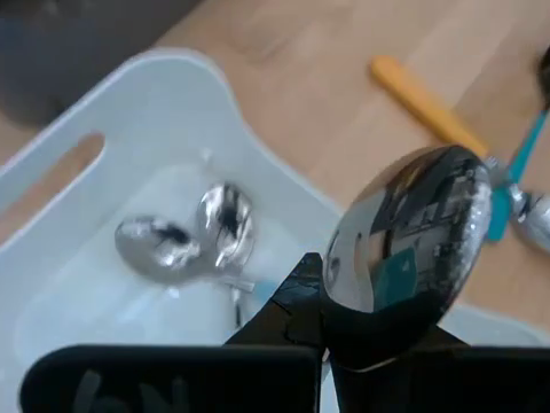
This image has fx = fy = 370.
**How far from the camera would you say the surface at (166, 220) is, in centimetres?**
17.7

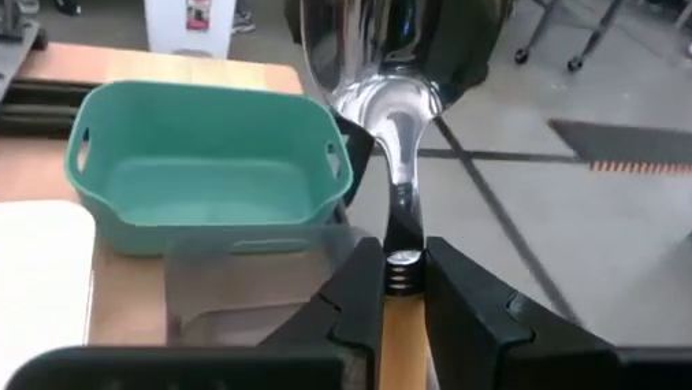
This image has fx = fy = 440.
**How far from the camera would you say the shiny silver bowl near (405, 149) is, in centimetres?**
10.8

